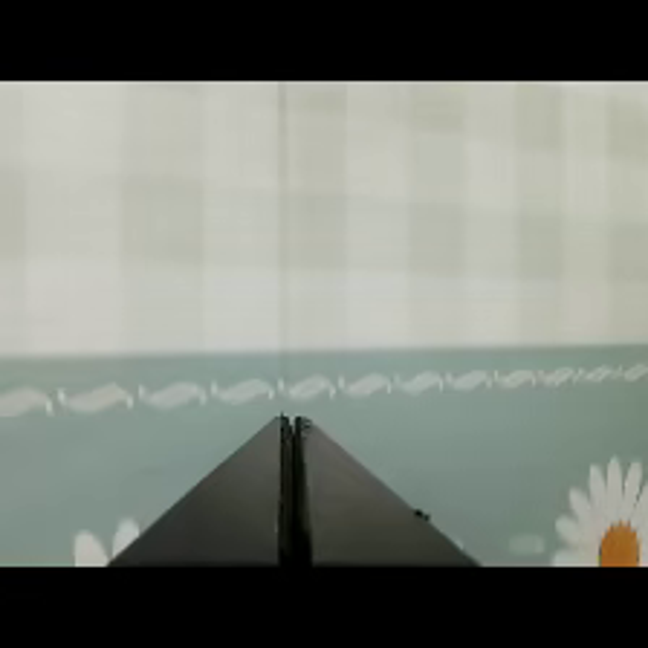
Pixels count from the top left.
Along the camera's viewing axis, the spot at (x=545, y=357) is 420 millimeters out.
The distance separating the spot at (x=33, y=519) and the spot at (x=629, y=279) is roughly 381 millimeters.
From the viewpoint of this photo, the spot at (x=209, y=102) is 326 millimeters away.
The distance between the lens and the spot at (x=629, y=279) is 453 millimeters.
